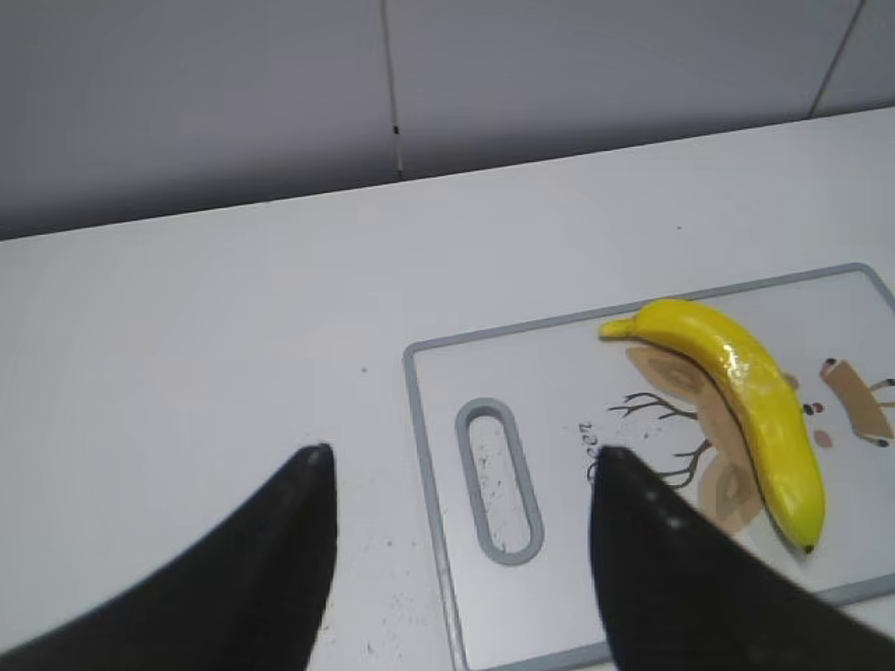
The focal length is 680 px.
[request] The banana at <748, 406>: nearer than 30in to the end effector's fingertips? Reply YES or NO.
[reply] YES
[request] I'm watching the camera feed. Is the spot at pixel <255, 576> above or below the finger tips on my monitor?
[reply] Below
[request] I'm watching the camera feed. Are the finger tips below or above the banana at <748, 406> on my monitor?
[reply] Below
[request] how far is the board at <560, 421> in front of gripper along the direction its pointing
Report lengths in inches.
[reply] 12.1in
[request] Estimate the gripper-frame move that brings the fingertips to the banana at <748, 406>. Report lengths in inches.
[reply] Right: 7.1in, then down: 5.1in, then forward: 11.1in
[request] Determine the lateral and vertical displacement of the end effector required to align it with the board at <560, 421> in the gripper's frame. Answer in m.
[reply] Right: 0.068m, then down: 0.156m
